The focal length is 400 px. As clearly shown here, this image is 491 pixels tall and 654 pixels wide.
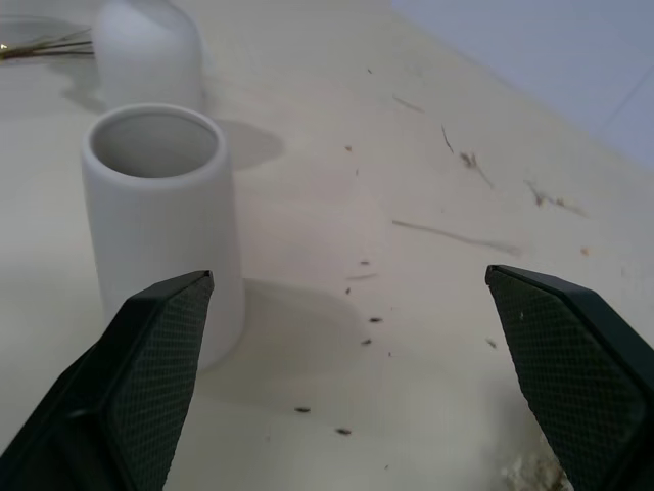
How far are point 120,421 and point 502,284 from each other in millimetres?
84

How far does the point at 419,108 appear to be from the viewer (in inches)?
17.76

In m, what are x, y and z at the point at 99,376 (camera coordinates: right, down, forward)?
(-0.033, 0.020, 0.060)

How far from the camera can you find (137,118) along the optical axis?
15.6 centimetres

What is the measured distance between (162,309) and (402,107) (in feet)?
1.37

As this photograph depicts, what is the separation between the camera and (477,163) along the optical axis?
0.39 meters

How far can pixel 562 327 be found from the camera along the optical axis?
0.239ft

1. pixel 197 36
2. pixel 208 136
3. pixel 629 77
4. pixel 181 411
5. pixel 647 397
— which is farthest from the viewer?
pixel 629 77

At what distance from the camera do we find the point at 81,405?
0.06 metres

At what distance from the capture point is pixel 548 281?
8.2cm

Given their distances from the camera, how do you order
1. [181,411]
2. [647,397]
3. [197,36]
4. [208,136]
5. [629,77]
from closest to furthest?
[647,397] < [181,411] < [208,136] < [197,36] < [629,77]

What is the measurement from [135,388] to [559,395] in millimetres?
74

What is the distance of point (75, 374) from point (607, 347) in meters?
0.08

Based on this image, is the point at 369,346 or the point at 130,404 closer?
the point at 130,404

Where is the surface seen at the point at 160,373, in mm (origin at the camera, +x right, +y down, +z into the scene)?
(-29, 23, 71)

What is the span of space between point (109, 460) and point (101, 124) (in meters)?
0.13

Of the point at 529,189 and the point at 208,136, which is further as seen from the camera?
the point at 529,189

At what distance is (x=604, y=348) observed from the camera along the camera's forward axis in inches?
2.51

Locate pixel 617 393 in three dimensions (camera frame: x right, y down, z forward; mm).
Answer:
(45, 23, 60)

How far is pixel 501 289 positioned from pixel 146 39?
28.1 centimetres

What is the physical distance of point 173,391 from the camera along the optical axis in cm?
7.6

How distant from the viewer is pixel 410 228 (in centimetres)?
30.3

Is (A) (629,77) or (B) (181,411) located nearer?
(B) (181,411)
